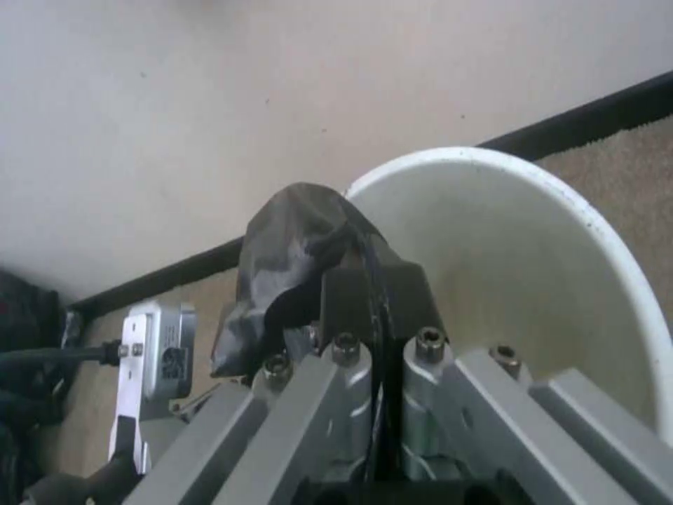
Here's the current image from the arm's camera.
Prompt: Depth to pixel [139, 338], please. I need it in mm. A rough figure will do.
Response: Roughly 256 mm.

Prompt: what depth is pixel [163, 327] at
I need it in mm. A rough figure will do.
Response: Roughly 261 mm.

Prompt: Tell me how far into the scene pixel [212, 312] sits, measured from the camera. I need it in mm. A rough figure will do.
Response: Roughly 694 mm.

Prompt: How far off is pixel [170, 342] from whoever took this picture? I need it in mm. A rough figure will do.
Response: Roughly 265 mm.

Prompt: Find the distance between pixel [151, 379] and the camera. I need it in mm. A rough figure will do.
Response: Roughly 251 mm.

